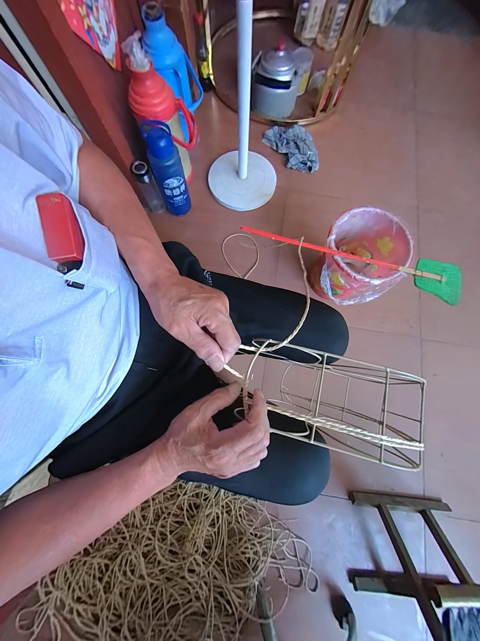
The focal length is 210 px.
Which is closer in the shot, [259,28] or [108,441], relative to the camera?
[108,441]

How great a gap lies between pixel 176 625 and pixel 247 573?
0.813 ft

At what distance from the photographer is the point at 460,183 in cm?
95.5

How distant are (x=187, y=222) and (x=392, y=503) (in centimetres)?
125.8

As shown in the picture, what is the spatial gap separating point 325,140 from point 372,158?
0.24 m

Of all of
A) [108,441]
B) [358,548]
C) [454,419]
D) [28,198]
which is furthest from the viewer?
[454,419]

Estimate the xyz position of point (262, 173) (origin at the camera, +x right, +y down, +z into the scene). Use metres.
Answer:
(0.098, -0.659, 0.925)

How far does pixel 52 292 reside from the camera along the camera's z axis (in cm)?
19.1

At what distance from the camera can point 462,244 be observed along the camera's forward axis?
0.87 meters

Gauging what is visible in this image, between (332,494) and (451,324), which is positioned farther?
(451,324)

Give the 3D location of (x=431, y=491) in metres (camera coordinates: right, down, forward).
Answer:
(0.639, 0.570, 0.697)

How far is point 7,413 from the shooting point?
0.19 metres

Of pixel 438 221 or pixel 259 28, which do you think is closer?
pixel 438 221

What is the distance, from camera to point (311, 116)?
1.02m

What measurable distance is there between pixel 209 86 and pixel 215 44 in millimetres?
338

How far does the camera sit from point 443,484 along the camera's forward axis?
2.366ft

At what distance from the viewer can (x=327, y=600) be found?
25.07 inches

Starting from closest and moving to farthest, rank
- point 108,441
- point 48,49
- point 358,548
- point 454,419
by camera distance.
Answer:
point 108,441, point 48,49, point 358,548, point 454,419

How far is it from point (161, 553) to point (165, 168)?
1.19m

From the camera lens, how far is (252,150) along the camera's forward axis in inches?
38.37

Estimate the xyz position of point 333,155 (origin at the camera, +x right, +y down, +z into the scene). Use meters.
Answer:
(0.455, -0.809, 1.012)

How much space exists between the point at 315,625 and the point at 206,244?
1273 mm

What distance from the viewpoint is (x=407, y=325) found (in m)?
0.82
